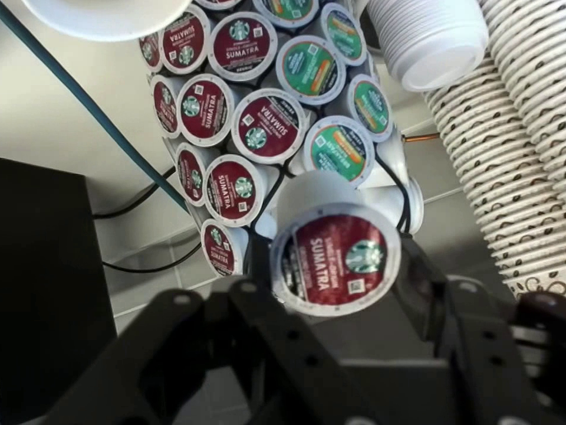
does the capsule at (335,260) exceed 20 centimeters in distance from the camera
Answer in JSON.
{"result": false}

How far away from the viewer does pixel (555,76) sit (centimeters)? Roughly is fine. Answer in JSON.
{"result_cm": 38}

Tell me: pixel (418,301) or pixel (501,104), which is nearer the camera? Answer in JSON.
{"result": "pixel (418,301)"}

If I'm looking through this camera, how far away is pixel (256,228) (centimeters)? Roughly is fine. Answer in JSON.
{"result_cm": 30}

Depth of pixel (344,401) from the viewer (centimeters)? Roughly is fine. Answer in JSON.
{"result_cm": 7}

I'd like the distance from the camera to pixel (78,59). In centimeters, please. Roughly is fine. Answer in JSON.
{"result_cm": 42}

